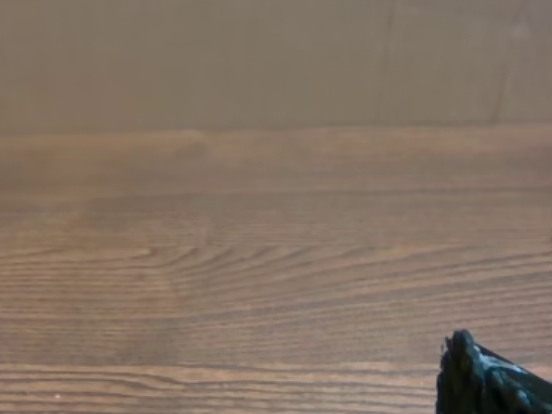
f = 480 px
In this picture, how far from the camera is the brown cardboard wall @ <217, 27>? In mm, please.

557 mm

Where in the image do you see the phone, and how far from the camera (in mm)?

not found

